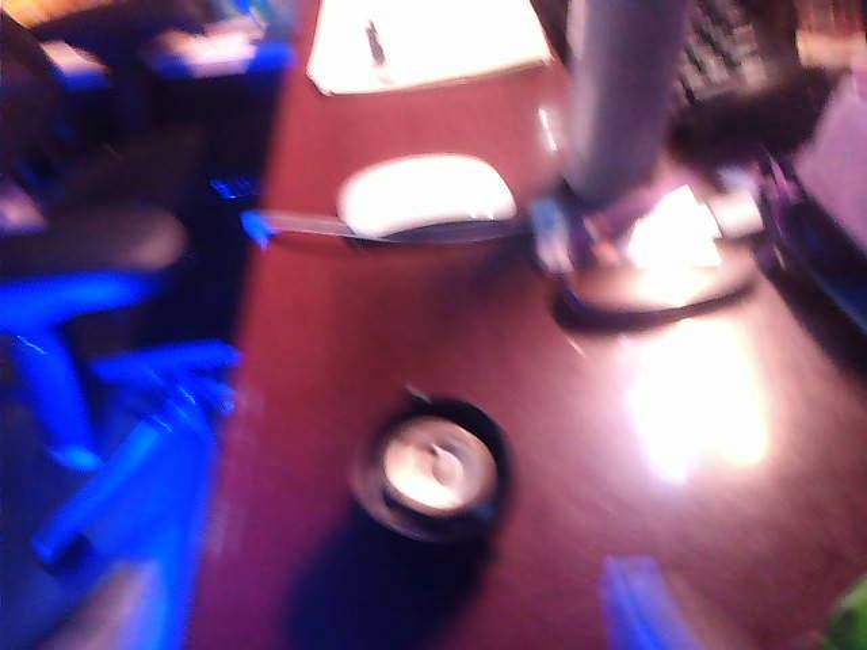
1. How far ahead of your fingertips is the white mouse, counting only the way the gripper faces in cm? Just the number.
35.0
